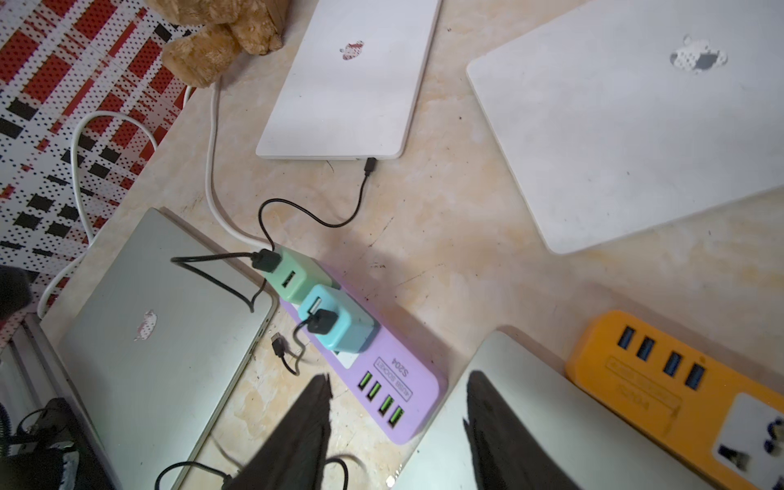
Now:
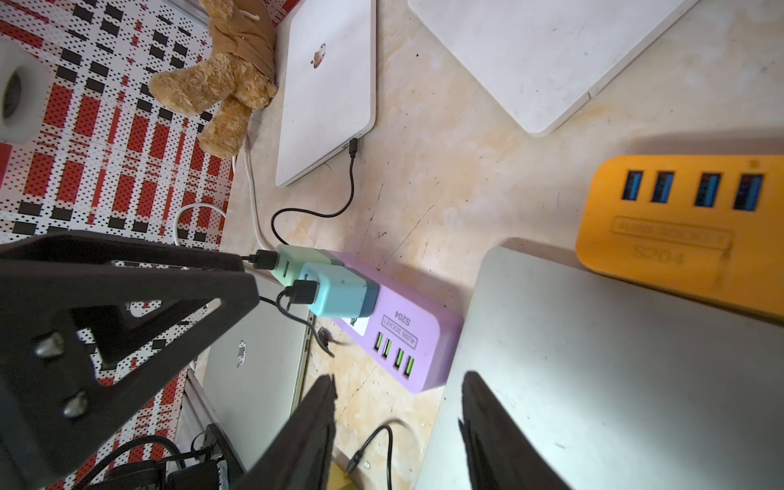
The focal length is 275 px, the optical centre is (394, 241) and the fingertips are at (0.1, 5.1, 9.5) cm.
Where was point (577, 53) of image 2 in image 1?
[603, 210]
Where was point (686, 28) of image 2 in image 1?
[669, 232]
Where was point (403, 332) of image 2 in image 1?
[397, 381]
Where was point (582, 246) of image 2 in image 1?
[581, 368]
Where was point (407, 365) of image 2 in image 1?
[393, 413]
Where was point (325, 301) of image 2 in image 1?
[340, 336]
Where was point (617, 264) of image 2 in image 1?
[603, 391]
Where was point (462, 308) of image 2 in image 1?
[449, 369]
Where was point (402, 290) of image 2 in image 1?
[401, 338]
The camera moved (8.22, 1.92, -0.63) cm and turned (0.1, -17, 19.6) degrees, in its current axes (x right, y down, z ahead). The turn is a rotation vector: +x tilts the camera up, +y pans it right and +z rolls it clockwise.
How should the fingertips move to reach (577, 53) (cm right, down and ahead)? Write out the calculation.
Match in image 1: (603, 210)
Lens distortion: small
With the camera's turn undone = (603, 210) rotated by (-0.1, 17, -19.6) degrees = (738, 91)
Shift in x = 738 - 577 = 161 px
Pixels from centre = 738 - 394 = 344 px
Depth = (focal length * move right - pixels from centre * move ahead) / shift = (275 * 8.22 - 344 * (-0.63)) / 161 = (2260.5 - (-216.72)) / 161 = 2477.22 / 161 = 15.4 cm
Right of the camera: about 10.3 cm
Down from the camera: about -9.8 cm
Offset = (right, down, depth) - fingertips = (10.3, -9.8, 15.4) - (0.1, 5.1, 9.5) = (10.2, -14.9, 5.9) cm
Is that point where the fingertips would close? no
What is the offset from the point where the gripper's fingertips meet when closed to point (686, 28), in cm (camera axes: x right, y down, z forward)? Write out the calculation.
Match in image 1: (669, 232)
Lens distortion: small
With the camera's turn undone = (669, 232) rotated by (-0.1, 17, -19.6) degrees = (875, 73)
Shift in x = 875 - 686 = 189 px
Pixels from centre = 875 - 394 = 481 px
Depth = (focal length * move right - pixels from centre * move ahead) / shift = (275 * 8.22 - 481 * (-0.63)) / 189 = (2260.5 - (-303.03)) / 189 = 2563.53 / 189 = 13.6 cm
Right of the camera: about 14.5 cm
Down from the camera: about -9.9 cm
Offset = (right, down, depth) - fingertips = (14.5, -9.9, 13.6) - (0.1, 5.1, 9.5) = (14.4, -15.0, 4.1) cm
Is that point where the fingertips would close? no
